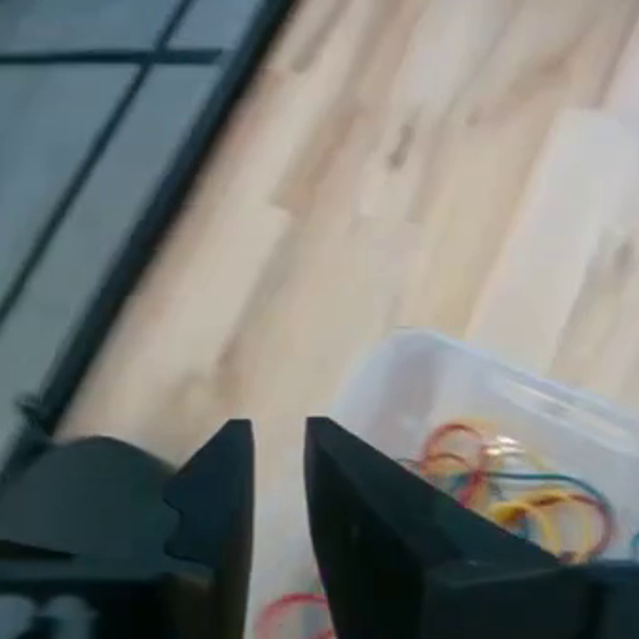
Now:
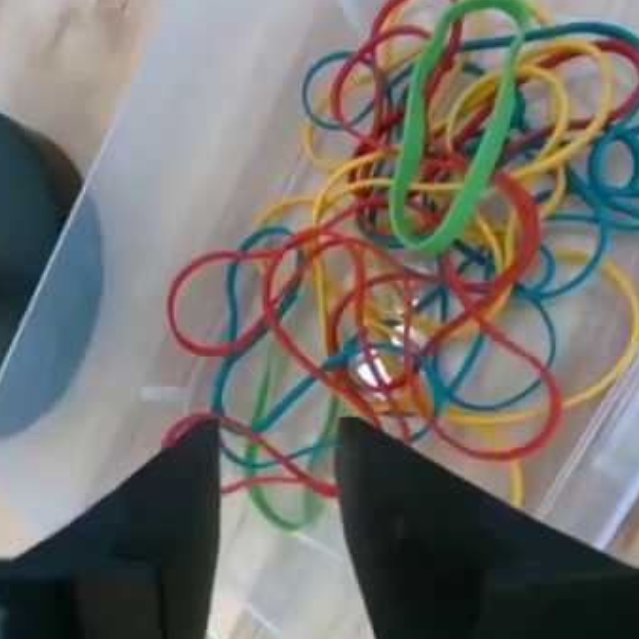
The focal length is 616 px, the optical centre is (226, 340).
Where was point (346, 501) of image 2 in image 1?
on the gripper
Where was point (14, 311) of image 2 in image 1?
hidden
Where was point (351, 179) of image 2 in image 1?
hidden
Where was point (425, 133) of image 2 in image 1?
hidden
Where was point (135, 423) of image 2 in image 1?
out of view
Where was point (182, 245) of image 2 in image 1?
[277, 570]
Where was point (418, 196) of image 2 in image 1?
hidden
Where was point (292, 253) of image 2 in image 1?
hidden
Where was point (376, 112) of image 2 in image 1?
hidden
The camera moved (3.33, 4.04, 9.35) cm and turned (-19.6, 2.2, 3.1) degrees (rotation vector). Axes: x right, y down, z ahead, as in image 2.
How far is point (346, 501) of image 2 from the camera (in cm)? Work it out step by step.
In image 1: it moves with the camera, so can't triangulate
Depth ≈ 9.6 cm
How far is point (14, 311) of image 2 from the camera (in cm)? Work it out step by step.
In image 1: hidden, so can't triangulate
Depth ≈ 23.9 cm
